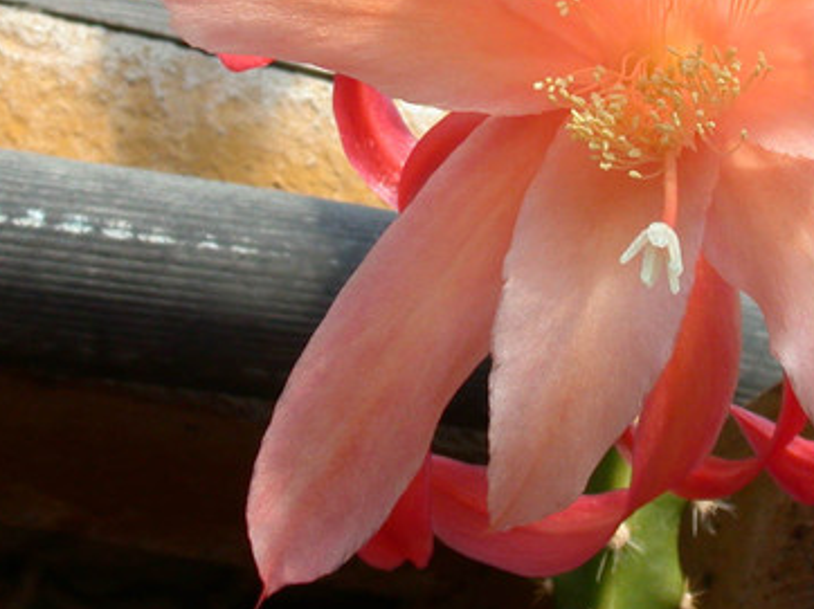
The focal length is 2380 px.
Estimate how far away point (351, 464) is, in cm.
25.0
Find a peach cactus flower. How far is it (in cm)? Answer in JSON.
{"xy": [662, 57], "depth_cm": 26.7}
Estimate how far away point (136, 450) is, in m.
0.369
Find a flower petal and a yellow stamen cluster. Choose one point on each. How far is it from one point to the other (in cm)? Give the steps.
Flower petal: at (390, 360), depth ≈ 25.3 cm
Yellow stamen cluster: at (648, 106), depth ≈ 26.0 cm
Gap across the image ≈ 3.9 cm
Depth gap = 26.0 - 25.3 = 0.7 cm
Total distance = √(gap across the image² + depth gap²) = √(3.9² + 0.7²) = 4.0 cm
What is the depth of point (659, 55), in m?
0.267
